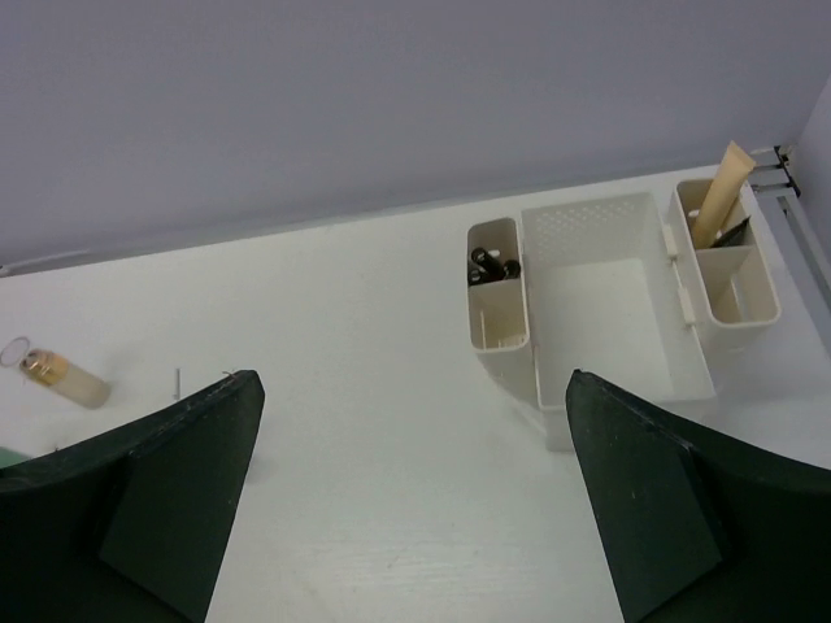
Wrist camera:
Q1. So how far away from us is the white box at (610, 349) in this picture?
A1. About 48.1 cm from the camera.

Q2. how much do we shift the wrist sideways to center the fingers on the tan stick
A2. About 22.8 cm right, I think.

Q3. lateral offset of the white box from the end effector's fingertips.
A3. About 18.7 cm right, I think.

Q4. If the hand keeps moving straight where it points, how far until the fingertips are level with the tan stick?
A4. Around 23.0 cm to go.

